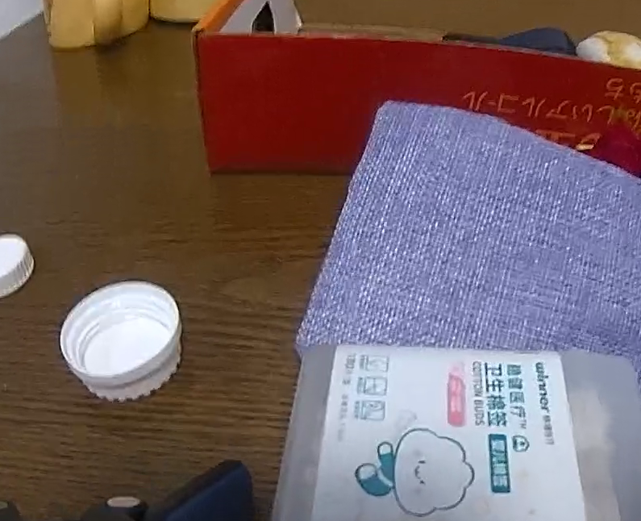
I need the actual distance from the spot at pixel <372, 427> to the spot at pixel <251, 448>, not the on-screen one.
A. 5.8cm B. 9.7cm
Answer:
A. 5.8cm
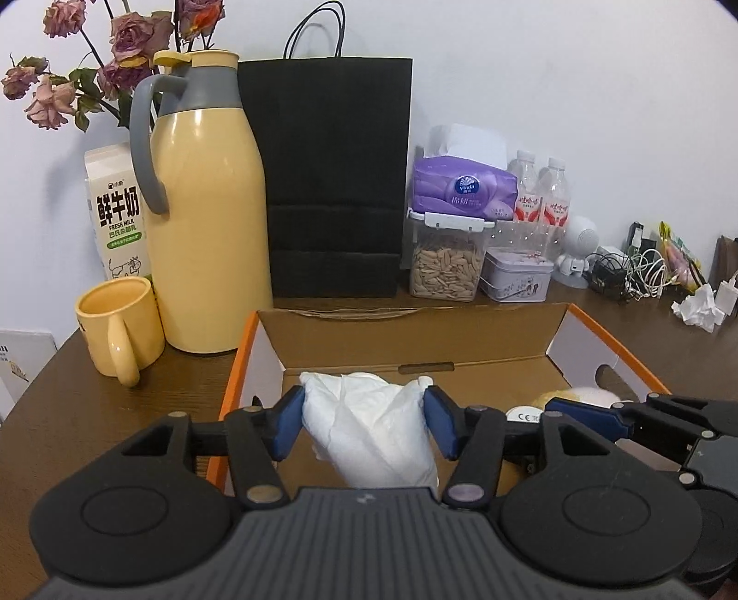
I need the actual distance from the spot at pixel <294, 135> to the spot at pixel <446, 160>, not the on-screen one.
A. 57.9cm B. 33.8cm C. 19.7cm D. 11.5cm
Answer:
C. 19.7cm
